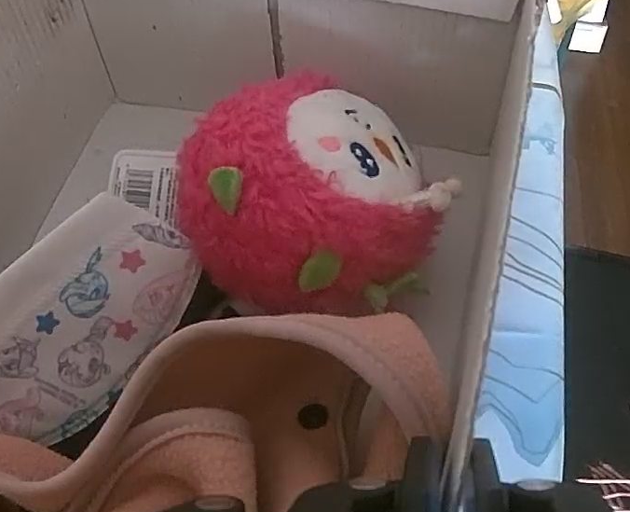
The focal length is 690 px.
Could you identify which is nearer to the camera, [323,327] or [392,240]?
[323,327]

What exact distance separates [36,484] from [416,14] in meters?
0.210

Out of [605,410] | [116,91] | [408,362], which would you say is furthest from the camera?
[605,410]

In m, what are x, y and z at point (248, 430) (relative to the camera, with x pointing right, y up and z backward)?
(-0.019, -0.048, -0.189)

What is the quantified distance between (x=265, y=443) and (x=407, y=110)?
16.3cm

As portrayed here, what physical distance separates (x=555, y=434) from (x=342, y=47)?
17.7 centimetres

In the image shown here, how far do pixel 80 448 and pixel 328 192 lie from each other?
13.3 centimetres

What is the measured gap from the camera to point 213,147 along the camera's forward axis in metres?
0.227

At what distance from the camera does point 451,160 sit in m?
0.309

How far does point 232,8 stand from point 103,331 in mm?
142

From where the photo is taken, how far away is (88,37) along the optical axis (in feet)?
1.048

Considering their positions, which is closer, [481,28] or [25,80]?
[481,28]

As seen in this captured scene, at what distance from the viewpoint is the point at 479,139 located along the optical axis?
0.300 meters

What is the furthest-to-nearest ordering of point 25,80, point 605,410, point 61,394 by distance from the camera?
point 605,410 → point 25,80 → point 61,394

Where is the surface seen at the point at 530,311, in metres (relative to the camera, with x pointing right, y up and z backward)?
(0.086, -0.022, -0.269)

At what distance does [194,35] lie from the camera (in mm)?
302

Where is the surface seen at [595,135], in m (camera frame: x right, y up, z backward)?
(0.569, 0.255, -1.336)

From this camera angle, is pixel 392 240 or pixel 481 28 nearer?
pixel 392 240

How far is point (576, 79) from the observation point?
1432 millimetres

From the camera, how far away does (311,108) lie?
238mm

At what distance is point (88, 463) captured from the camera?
17.4cm

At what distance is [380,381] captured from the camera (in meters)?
0.167

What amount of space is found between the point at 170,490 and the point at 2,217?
0.169 metres
